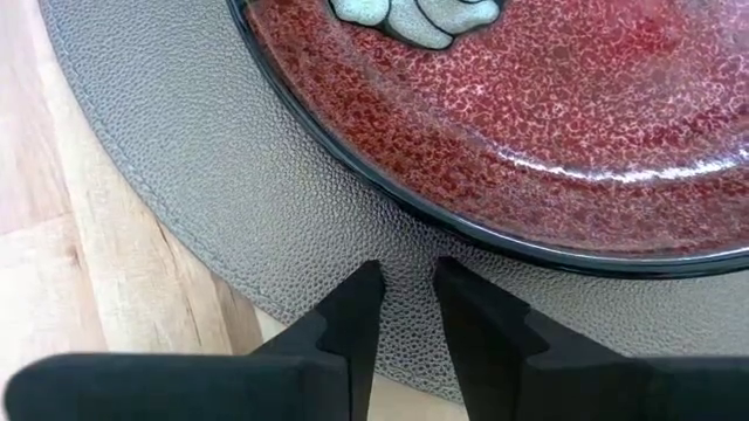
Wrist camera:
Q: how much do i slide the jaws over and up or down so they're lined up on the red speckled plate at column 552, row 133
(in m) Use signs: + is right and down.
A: 0.038, -0.041
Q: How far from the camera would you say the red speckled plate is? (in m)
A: 0.105
